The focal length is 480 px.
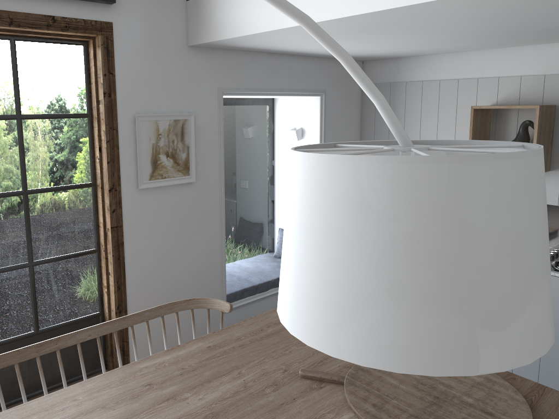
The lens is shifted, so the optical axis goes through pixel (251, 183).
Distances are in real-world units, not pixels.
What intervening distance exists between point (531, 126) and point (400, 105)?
1.13 meters

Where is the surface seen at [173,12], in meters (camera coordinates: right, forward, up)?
(-0.51, 3.11, 1.11)

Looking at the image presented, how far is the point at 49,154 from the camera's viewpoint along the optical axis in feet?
9.37

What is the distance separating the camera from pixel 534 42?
3232mm

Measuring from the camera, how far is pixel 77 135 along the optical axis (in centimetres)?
295

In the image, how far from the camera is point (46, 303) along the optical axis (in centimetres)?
294

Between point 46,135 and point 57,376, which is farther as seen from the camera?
point 57,376

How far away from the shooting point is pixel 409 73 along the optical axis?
410cm

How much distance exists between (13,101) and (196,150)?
1.18 metres

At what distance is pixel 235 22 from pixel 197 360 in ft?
6.16

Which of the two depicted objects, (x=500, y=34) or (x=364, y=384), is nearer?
(x=364, y=384)

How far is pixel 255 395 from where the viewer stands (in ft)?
5.53

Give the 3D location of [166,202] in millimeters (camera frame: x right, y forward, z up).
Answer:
(-574, 3244, -124)

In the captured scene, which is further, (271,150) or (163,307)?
(271,150)

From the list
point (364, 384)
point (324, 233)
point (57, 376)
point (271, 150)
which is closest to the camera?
point (324, 233)

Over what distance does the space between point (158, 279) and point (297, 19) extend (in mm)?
2753

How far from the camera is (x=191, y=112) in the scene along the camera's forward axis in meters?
3.29

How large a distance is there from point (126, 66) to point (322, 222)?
2533 mm

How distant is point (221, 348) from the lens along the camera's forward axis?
2.02 m

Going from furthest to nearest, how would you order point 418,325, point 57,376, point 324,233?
point 57,376
point 324,233
point 418,325

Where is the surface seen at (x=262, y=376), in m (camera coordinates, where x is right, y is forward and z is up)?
(0.04, 1.81, -0.72)

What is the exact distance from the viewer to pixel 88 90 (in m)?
2.95

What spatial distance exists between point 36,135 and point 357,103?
2.81 m
